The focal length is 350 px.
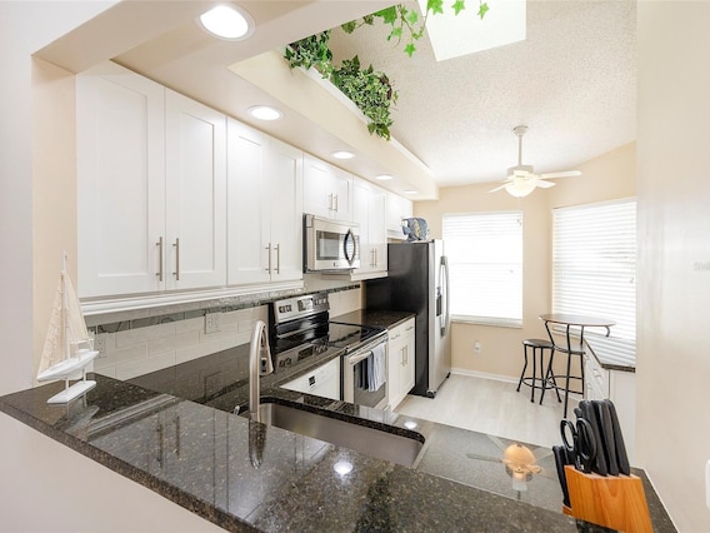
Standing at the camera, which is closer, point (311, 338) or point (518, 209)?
point (311, 338)

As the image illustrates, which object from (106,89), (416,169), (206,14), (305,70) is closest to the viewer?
(206,14)

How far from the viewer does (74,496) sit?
1.00m

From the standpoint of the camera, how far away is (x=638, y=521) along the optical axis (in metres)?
0.60

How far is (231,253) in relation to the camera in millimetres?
1796

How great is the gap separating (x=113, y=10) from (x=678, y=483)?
165 cm

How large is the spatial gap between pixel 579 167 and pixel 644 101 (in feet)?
12.6

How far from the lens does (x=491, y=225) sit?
4767 millimetres

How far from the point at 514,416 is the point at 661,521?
131 inches

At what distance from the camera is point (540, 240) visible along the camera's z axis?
4482mm

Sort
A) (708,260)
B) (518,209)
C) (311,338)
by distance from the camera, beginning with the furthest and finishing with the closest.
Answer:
1. (518,209)
2. (311,338)
3. (708,260)

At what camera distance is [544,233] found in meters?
4.47

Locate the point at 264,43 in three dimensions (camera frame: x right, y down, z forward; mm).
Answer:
(-322, -786, 1216)

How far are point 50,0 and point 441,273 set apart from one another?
12.6ft

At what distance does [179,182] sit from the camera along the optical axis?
5.02 feet

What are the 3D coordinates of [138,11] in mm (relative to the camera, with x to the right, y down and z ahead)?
(-585, -684, 911)

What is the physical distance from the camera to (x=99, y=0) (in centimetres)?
92

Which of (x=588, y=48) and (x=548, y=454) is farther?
(x=588, y=48)

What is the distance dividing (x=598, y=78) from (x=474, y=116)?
0.76m

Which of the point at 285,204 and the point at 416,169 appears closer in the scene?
the point at 285,204

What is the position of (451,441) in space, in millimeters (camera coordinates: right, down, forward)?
(304, 554, 1125)

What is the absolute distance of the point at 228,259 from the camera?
1.77 meters

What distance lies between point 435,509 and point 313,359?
1.62 meters
